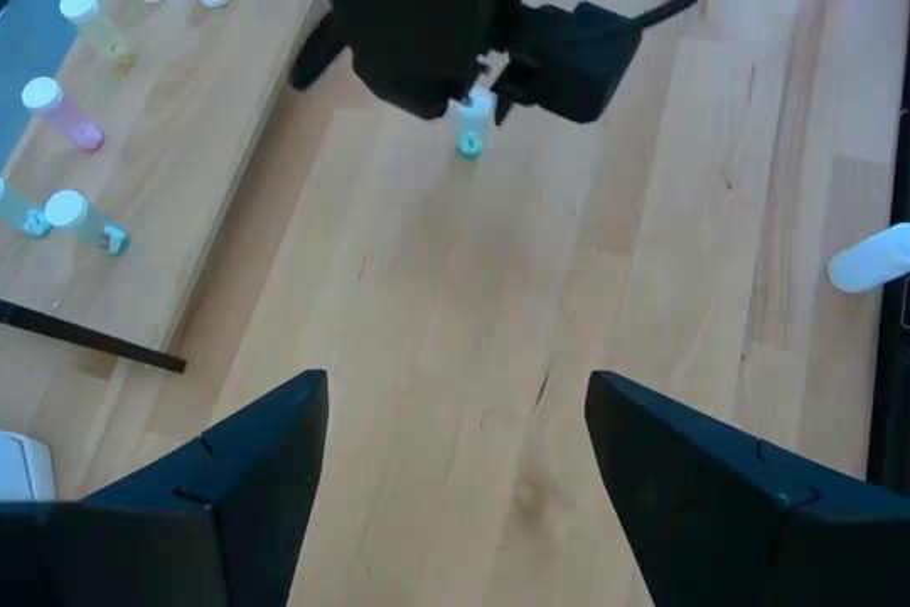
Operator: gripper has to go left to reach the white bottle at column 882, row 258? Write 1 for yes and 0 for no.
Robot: 0
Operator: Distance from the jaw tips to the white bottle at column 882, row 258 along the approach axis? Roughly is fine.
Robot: Approximately 27 cm.
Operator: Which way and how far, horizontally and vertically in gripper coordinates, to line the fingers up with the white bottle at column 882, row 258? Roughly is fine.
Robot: Right: 32 cm, down: 4 cm.
